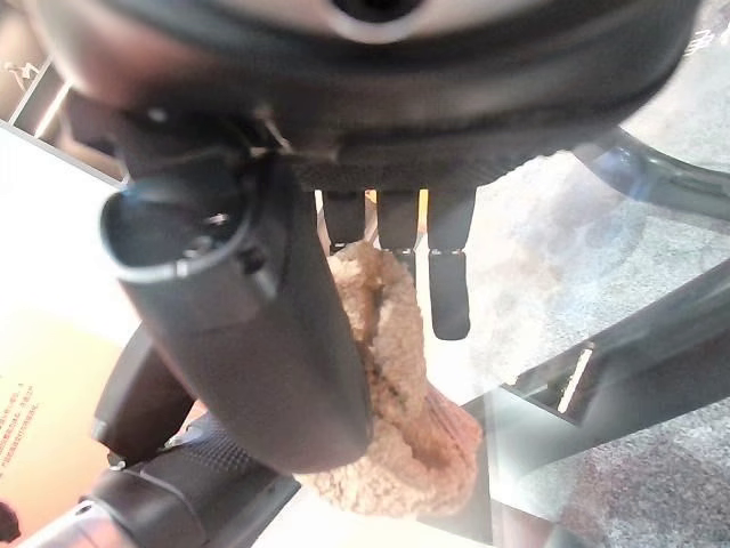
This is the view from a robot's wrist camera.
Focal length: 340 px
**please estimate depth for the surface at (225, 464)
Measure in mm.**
171 mm.

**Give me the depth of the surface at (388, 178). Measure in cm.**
6.8 cm.

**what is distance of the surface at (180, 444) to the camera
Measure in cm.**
17.4 cm.

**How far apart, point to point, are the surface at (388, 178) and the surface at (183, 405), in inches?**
6.7 in.

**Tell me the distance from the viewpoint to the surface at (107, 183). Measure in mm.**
1227 mm.

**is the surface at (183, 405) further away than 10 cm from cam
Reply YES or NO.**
YES.

